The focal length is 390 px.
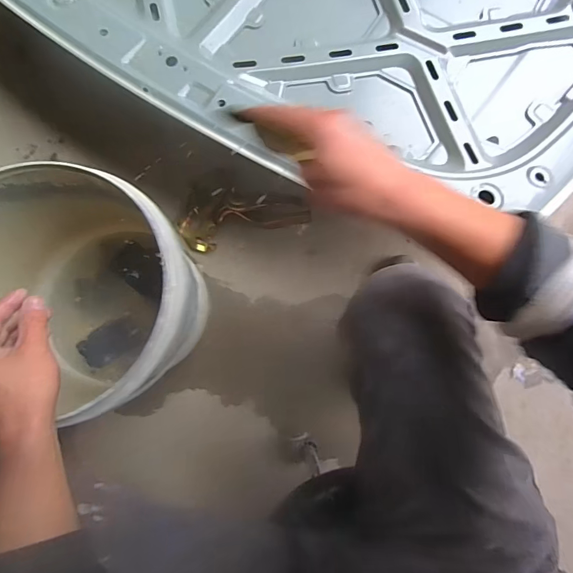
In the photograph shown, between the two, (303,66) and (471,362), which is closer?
(471,362)

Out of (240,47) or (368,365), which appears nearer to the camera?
(368,365)

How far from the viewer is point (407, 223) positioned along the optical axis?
0.904ft

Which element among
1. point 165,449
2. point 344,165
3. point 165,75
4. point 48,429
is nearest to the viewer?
point 344,165

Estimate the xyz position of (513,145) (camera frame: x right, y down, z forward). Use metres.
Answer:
(0.360, -0.227, 0.604)

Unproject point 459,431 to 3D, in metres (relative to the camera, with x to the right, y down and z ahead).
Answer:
(0.155, 0.128, 0.362)

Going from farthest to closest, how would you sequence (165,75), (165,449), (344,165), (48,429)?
(165,449) → (165,75) → (48,429) → (344,165)

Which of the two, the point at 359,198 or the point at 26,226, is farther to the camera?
the point at 26,226

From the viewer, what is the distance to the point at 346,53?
0.62m

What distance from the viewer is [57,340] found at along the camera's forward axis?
2.258 feet

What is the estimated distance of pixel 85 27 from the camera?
595mm

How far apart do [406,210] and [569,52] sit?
62.9cm

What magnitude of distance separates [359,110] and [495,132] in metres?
0.22

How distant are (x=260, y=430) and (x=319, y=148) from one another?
0.63 m

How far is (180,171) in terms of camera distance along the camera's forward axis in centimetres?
79.9

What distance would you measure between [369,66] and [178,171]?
0.42 metres

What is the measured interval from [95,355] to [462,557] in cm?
61.0

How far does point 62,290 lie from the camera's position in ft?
2.31

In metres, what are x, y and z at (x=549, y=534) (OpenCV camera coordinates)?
(0.261, 0.244, 0.408)

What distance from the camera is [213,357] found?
0.79m

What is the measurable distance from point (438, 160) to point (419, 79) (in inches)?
5.65

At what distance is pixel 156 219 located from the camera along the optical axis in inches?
18.34

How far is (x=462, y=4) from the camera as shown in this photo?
0.65 meters
